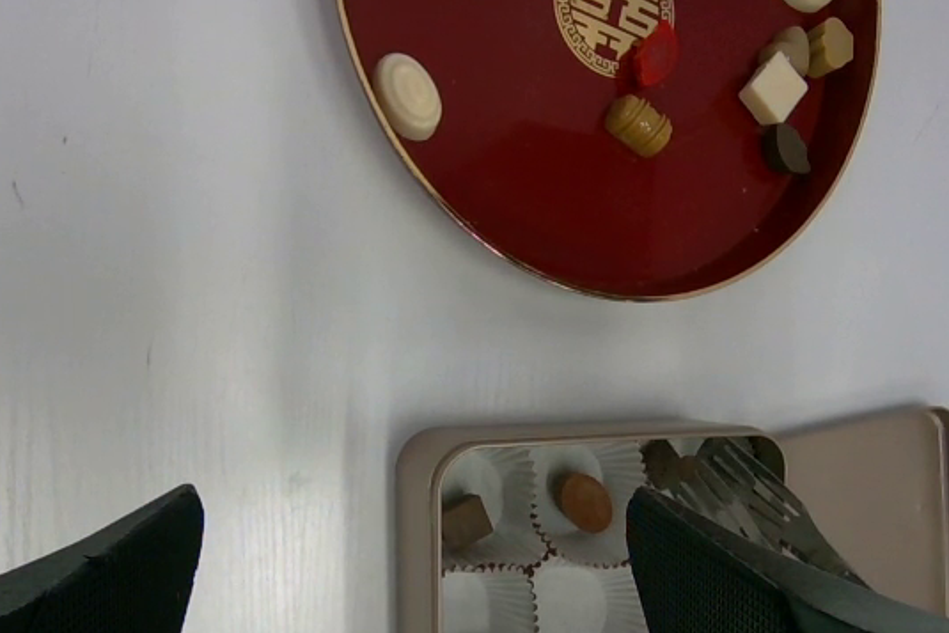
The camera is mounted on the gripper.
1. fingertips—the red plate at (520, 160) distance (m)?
0.243
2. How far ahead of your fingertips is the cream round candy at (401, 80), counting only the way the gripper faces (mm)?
230
